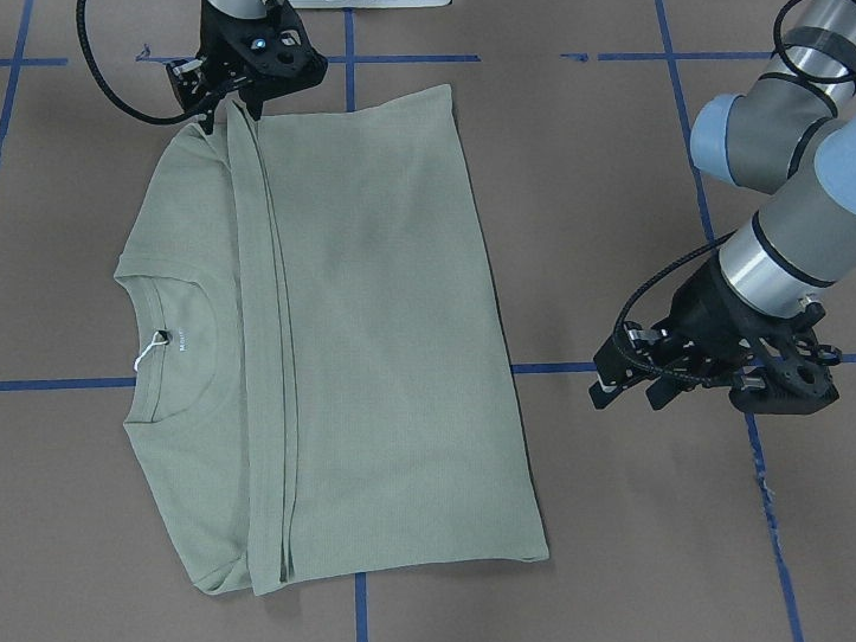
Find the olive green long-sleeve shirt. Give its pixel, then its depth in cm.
(322, 373), 82.5 cm
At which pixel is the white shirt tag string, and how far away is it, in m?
(154, 341), 0.834 m
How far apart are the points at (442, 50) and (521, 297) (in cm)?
33.9
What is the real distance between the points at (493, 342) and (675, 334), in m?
0.226
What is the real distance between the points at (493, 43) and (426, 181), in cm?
22.8
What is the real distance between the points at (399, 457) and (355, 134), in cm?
36.2
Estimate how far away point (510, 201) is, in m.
0.926
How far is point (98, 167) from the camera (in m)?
0.920
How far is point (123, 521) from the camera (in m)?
0.766
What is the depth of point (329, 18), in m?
1.023
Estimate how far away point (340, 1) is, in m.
1.023
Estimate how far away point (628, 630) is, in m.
0.746
